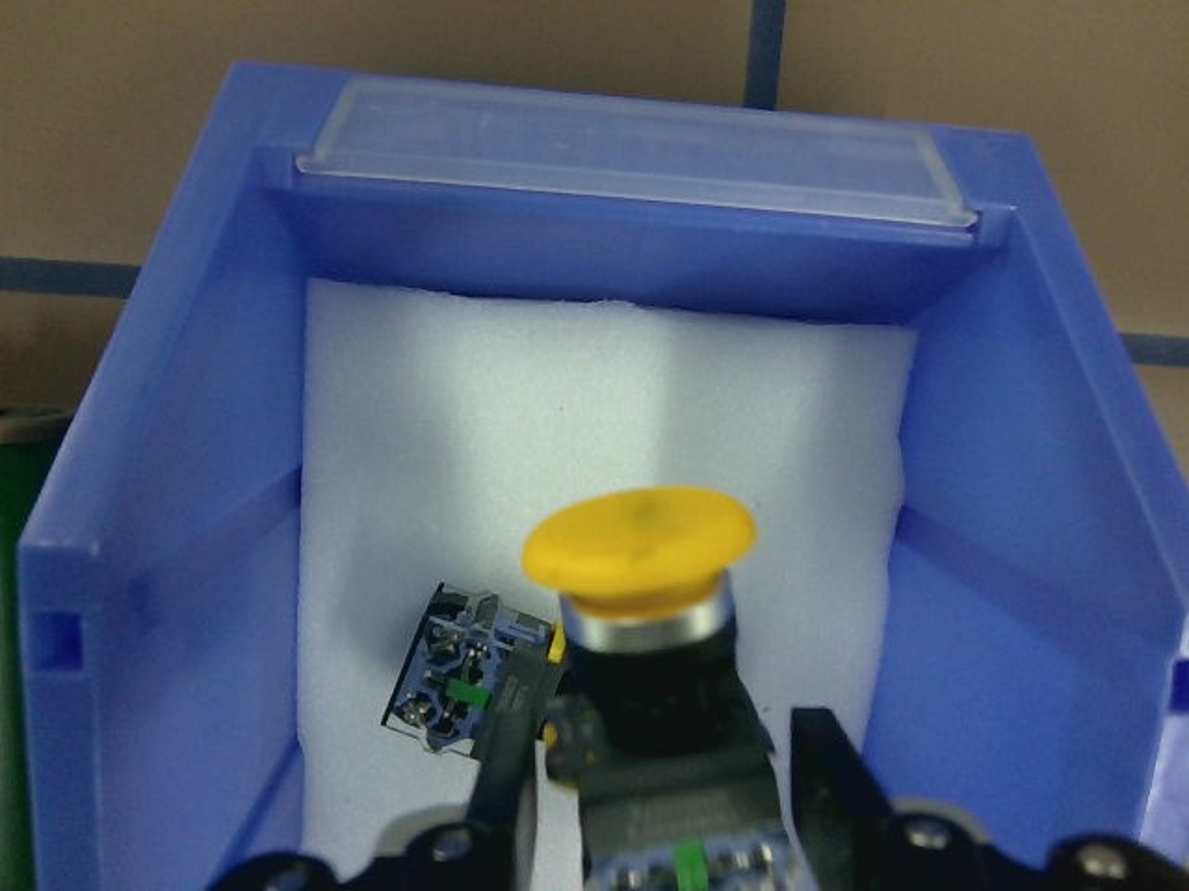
### Quick one: the foam-lined bin seen at 1030,706 or the yellow button seen at 617,552, which is farther out from the camera?
The foam-lined bin

### What's the physical length of the yellow button seen at 617,552? Report lengths in centimeters.
4.2cm

### Calculate the distance from the foam-lined bin seen at 1030,706 to the yellow button seen at 617,552. Report lengths in centimeters.
10.8cm

